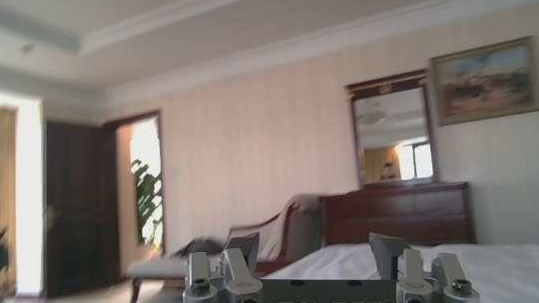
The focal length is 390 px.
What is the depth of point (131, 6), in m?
3.294
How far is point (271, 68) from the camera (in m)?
4.131
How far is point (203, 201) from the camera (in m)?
4.333
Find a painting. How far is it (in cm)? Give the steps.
Position in the image: (484, 80)
Endpoints: (478, 47), (489, 117)
Size in pixels = sqrt((489 - 478)**2 + (117 - 47)**2) = 71 px
Actual size ~ 60.8 cm
Depth = focal length * actual size / size in pixels = 390 * 60.8 / 71 = 334.0 cm
